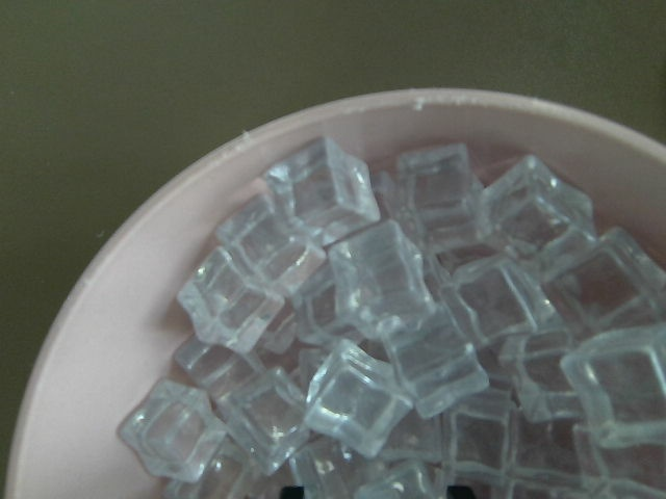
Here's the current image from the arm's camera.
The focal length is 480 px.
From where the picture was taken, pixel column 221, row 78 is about 8.8 in away.
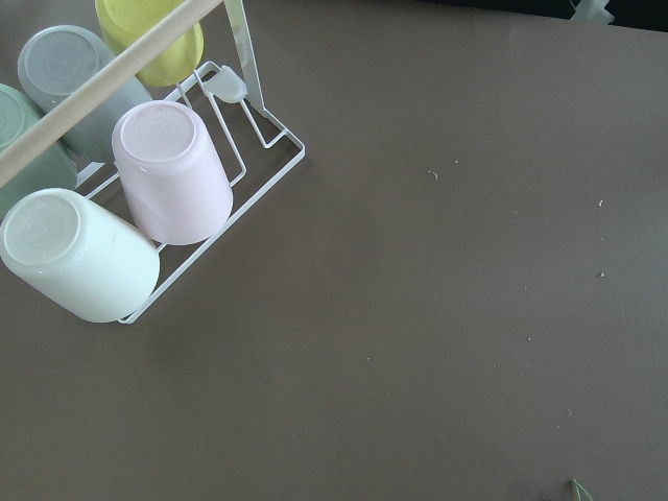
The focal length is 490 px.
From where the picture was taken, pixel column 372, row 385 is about 16.9 in away.
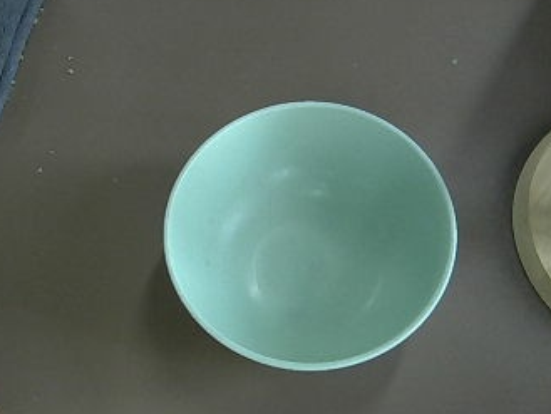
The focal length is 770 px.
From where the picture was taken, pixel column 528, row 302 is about 15.9 in away.
